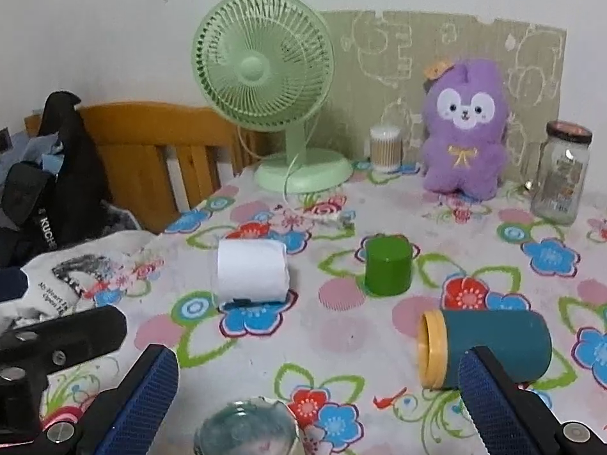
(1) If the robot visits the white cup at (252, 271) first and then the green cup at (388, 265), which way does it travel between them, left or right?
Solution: right
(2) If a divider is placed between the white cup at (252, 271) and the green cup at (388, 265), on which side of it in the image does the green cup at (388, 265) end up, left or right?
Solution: right
